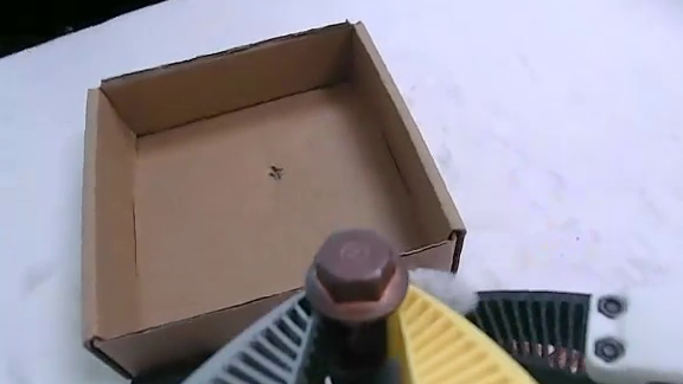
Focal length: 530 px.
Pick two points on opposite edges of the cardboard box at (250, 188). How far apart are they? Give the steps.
Actual span ~ 15.4 cm
Endpoints: (83, 238), (421, 138)
Span in pixels = sqrt((421 - 83)**2 + (238 - 138)**2) = 352 px
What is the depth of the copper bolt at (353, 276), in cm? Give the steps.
Actual span ~ 2.1 cm
Endpoints: (306, 276), (407, 276)
Span in pixels = 407 - 306 = 101 px
Distance = focal length * actual span / span in pixels = 530 * 2.1 / 101 = 11.0 cm
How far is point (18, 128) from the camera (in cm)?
33.9
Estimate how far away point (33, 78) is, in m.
0.367
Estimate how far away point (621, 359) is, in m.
0.114
